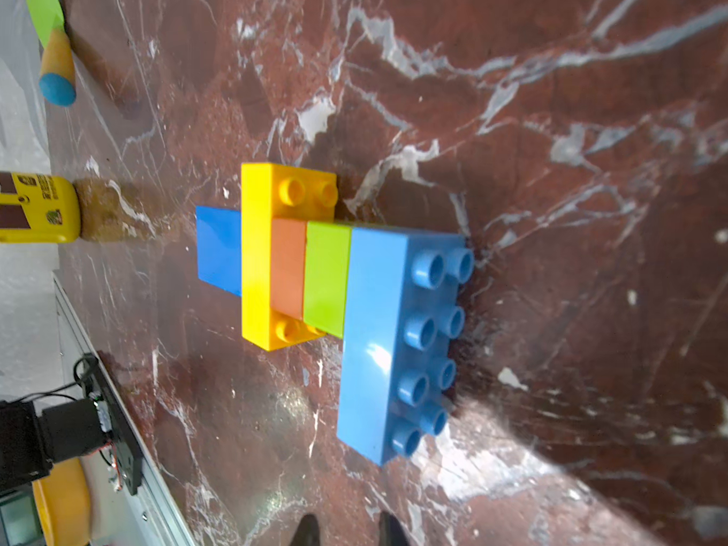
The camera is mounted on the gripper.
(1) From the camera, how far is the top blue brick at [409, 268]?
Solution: 9.3 centimetres
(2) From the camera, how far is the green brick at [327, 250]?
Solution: 11.0 centimetres
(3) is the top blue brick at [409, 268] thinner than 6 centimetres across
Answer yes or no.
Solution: yes
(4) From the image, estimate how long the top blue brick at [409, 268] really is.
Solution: 6.2 centimetres
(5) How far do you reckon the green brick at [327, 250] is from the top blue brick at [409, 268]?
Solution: 2.9 centimetres
